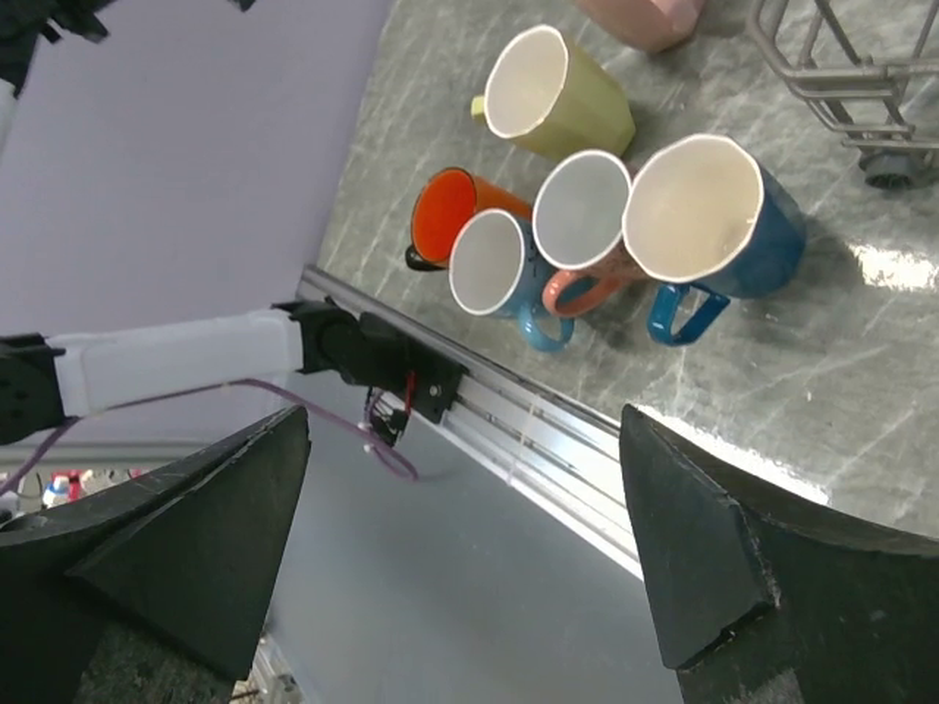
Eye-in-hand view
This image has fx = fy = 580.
After turning the printed photo 180 degrees, which side of the orange cup at x=455, y=194 is the mug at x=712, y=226 on, left or right?
Answer:
left
If you trim the photo inward from its right edge, which gets cut off first, the yellow-green cup at x=536, y=88 or the mug?
Answer:
the mug
Suppose the wrist-camera picture is spun 180 degrees. Of the yellow-green cup at x=536, y=88 or the mug, which ends up closer to the image's top?
Answer:
the mug
Which of the orange cup at x=455, y=194 or the mug could the wrist camera touch with a shorter straight move?
Answer:
the mug
Would a rule saying the gripper must be to the left of the yellow-green cup at x=536, y=88, in the camera's view, be satisfied?
Answer:
yes
